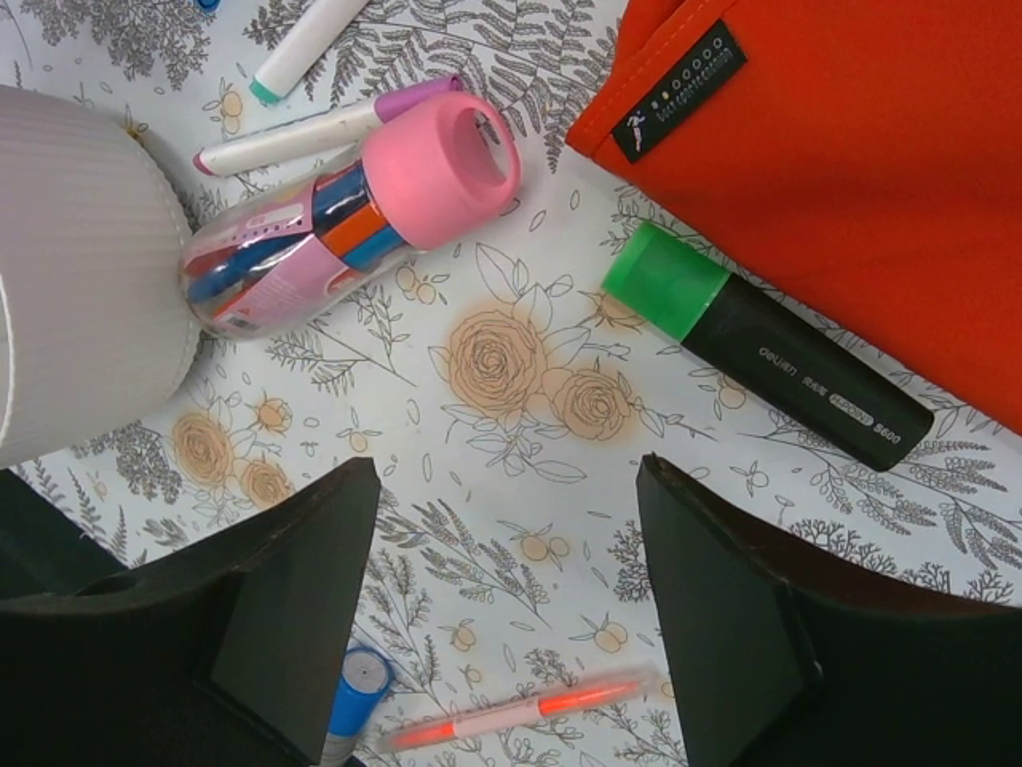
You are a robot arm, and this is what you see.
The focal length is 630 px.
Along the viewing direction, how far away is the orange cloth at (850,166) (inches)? 6.1 in.
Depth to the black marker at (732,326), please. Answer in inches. 7.5 in.
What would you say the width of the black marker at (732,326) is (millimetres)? 25 mm.
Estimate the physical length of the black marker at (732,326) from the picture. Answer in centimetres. 10.4 cm.
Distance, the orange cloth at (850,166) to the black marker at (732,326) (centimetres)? 5.3 cm.
